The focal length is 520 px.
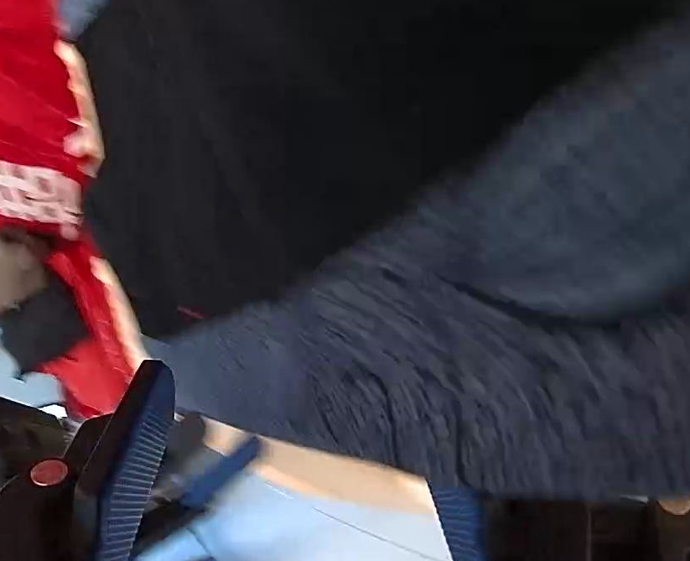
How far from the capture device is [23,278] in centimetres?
120.1

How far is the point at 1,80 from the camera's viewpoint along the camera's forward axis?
53.7 cm

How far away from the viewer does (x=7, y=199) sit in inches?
41.24

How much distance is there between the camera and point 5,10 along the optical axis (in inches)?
16.78

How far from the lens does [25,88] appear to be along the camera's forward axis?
1.833 feet

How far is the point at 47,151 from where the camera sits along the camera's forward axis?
79.1 cm

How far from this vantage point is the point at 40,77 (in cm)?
54.8

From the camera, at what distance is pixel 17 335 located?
1239 mm

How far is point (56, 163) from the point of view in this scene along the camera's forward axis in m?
0.863
